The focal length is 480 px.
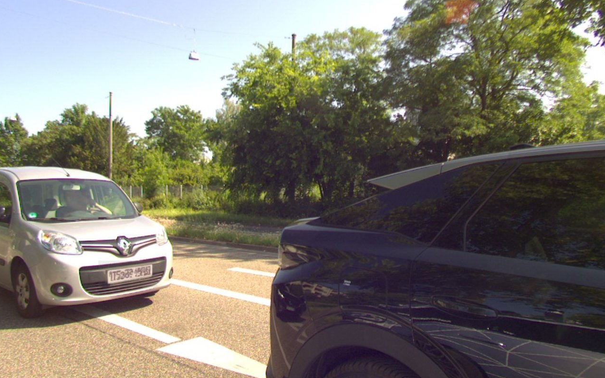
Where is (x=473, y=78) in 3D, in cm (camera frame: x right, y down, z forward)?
(739, -464, 2097)

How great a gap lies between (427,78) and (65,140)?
45650 millimetres

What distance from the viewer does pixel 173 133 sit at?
60.0 meters

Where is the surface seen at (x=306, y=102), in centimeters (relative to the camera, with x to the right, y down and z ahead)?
(18, -388, 2191)

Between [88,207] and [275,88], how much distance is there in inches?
630

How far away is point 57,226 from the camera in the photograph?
17.7 feet

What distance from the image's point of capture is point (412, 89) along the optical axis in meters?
18.5

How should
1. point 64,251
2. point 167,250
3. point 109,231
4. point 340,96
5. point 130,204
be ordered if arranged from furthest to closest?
point 340,96 > point 130,204 > point 167,250 > point 109,231 > point 64,251

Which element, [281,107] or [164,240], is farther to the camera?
[281,107]

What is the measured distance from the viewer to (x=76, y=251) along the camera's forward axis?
17.6 ft

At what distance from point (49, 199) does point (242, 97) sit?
737 inches

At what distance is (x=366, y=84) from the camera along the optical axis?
22.9 m

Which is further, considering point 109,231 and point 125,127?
point 125,127

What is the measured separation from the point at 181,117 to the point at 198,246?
5396 cm

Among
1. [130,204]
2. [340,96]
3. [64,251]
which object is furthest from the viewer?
[340,96]

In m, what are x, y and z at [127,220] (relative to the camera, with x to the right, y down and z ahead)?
(-2.33, 0.41, 6.22)

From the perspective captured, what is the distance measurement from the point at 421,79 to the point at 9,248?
15.7 metres

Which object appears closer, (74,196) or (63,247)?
(63,247)

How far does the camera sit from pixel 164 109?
6250cm

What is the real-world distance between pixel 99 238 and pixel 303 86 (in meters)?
17.0

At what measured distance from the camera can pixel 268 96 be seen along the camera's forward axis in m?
20.9

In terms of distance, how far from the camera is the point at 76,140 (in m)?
51.2

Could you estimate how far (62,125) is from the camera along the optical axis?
56.9 m
